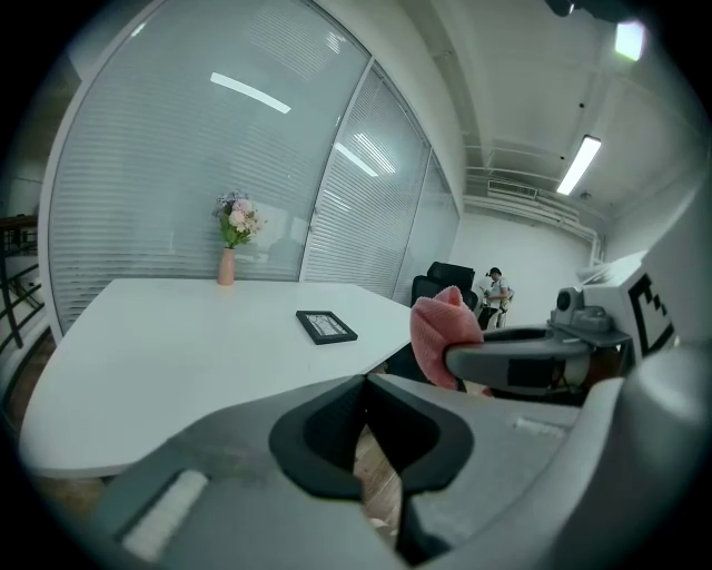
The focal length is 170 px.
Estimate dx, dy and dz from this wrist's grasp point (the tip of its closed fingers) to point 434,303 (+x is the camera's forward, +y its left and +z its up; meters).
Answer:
(0.021, -0.054, 0.040)

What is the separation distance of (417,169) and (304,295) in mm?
1594

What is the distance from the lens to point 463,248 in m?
3.279

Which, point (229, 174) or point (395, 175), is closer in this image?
point (229, 174)

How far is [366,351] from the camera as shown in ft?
1.260

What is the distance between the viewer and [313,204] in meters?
0.768

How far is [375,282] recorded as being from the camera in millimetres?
1410

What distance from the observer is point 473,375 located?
9.7cm

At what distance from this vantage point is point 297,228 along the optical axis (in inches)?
29.70

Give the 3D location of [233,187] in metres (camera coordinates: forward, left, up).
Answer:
(0.487, 0.469, 0.370)

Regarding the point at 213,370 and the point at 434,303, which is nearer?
the point at 434,303

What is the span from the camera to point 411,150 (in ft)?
4.024

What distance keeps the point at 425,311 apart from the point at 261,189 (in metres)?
0.751

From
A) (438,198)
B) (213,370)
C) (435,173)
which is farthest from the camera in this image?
(438,198)

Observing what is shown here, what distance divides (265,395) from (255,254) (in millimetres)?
621

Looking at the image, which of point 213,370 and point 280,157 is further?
point 280,157

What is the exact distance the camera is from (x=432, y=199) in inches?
72.35

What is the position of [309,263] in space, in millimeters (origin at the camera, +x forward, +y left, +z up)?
(868, 261, 124)

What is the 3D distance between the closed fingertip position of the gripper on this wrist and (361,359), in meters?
0.259

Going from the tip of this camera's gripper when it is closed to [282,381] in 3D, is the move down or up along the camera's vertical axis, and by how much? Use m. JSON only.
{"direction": "down", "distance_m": 0.093}

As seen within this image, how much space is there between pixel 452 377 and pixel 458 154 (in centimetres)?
356.9

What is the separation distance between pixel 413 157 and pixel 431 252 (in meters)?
1.336

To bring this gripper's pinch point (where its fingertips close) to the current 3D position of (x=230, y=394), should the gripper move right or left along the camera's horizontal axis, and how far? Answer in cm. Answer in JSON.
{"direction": "left", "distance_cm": 17.8}

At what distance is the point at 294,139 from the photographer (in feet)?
1.880

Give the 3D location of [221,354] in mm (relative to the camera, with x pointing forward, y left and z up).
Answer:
(226, 230, -115)

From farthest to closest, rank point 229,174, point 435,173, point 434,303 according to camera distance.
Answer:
point 435,173
point 229,174
point 434,303
